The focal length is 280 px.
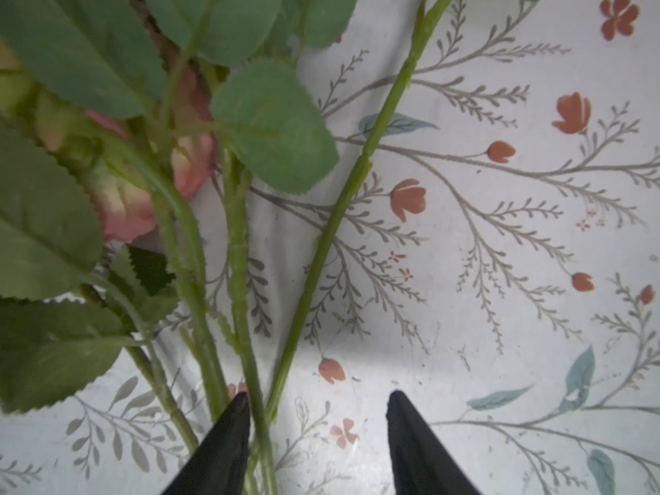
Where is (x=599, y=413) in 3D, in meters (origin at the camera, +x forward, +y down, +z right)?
(0.126, 0.066, 0.115)

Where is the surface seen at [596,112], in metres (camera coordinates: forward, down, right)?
(0.120, -0.052, 0.109)

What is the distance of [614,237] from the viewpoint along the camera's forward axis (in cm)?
12.3

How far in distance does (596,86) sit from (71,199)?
197 mm

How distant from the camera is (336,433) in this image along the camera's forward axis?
12.2 centimetres

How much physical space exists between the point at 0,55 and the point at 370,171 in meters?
0.11

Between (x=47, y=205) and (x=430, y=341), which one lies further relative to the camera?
(x=430, y=341)

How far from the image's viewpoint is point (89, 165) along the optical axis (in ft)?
0.28

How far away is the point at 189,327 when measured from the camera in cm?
11.7

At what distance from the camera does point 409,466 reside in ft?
0.24

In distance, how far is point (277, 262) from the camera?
118 millimetres

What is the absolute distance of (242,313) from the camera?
0.314ft

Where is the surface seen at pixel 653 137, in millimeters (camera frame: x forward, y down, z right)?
(122, -42, 133)

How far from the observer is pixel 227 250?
0.12 meters

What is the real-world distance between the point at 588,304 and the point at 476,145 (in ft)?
0.26

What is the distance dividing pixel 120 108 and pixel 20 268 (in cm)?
5.4

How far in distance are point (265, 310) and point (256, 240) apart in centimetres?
2.8

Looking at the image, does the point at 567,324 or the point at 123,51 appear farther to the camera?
the point at 567,324

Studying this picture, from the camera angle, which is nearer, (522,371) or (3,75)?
(3,75)

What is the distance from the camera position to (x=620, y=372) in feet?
0.41

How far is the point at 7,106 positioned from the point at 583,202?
0.639ft
